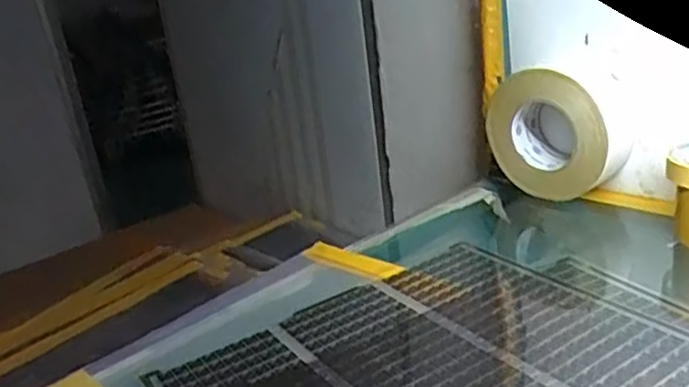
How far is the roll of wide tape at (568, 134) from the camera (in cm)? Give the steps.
Edges: (486, 133), (633, 133)
True span ≈ 15.7 cm
Span in pixels = 633 - 486 = 147 px
Focal length ≈ 700 px
Depth = focal length * true span / span in pixels = 700 * 15.7 / 147 = 74.8 cm
